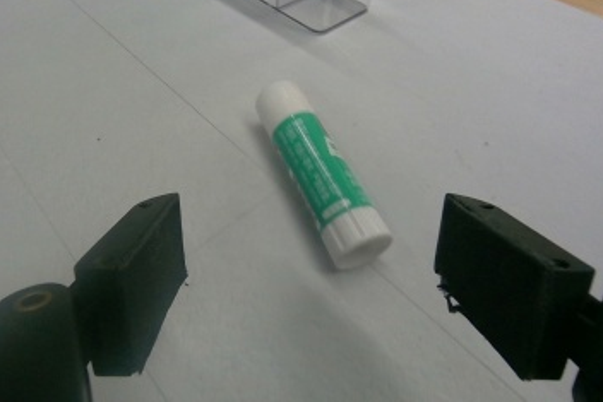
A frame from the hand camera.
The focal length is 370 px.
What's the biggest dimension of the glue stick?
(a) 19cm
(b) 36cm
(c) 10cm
c
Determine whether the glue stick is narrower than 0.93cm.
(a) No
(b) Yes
a
